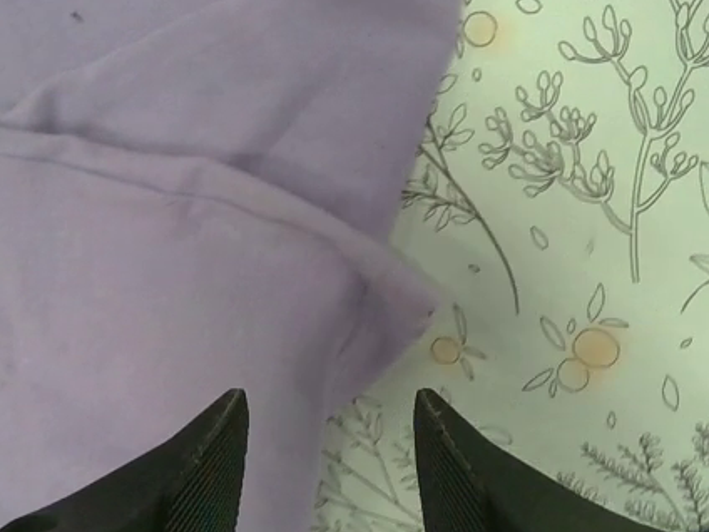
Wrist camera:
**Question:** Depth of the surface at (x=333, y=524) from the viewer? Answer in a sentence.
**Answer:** That's 20.4 cm.

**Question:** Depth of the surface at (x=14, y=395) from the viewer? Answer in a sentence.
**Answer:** That's 21.8 cm.

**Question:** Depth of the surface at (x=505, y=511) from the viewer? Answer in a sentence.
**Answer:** That's 7.9 cm.

